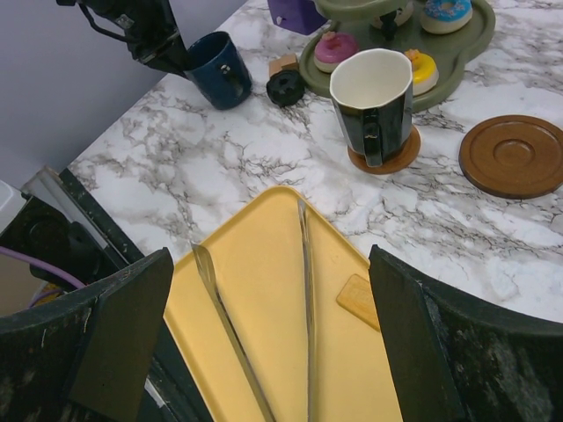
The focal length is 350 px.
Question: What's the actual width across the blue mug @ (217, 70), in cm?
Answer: ~8.0 centimetres

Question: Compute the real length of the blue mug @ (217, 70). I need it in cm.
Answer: ~11.4 centimetres

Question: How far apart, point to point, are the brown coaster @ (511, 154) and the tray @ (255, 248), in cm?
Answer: ~31.3 centimetres

